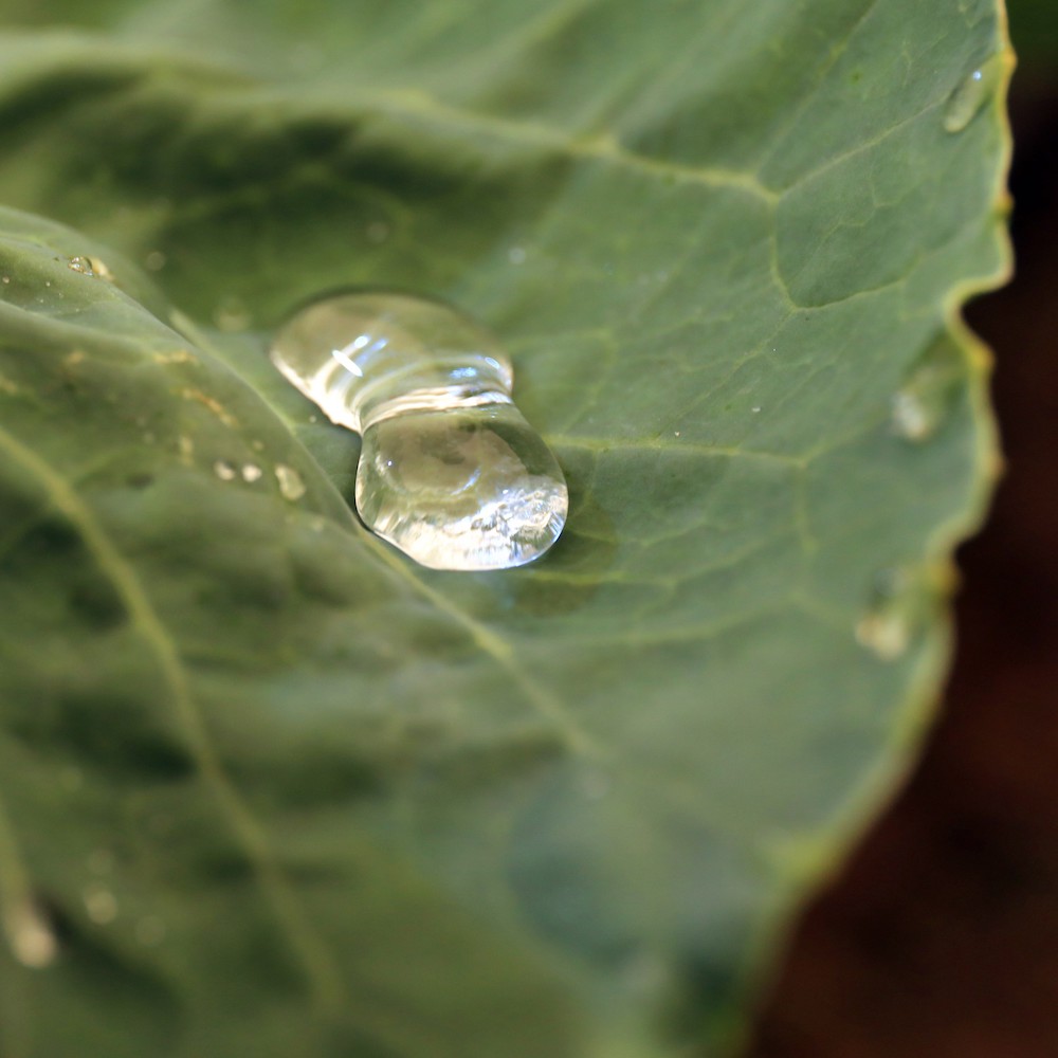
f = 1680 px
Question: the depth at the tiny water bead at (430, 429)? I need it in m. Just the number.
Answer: 0.06

